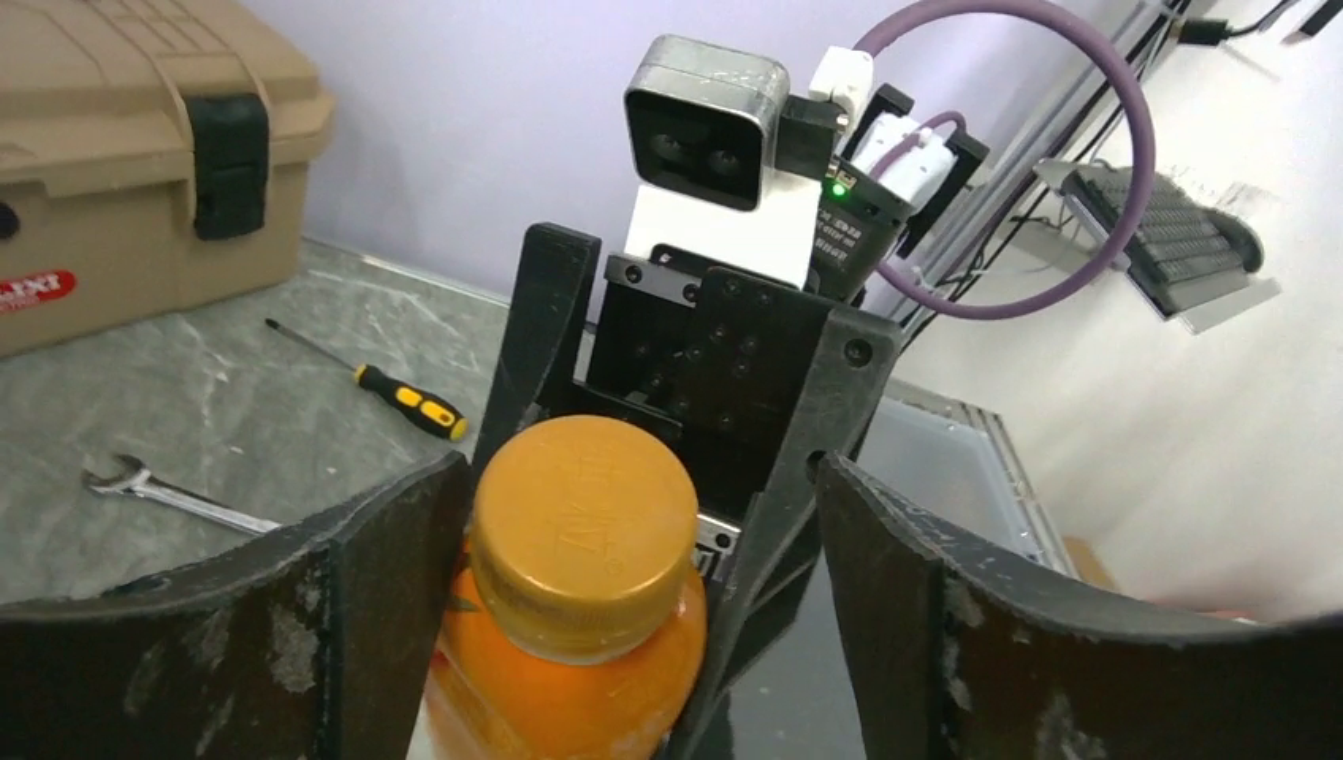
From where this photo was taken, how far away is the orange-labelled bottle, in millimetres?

121 mm.

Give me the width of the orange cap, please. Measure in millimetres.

36 mm.

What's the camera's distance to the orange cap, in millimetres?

119 mm.

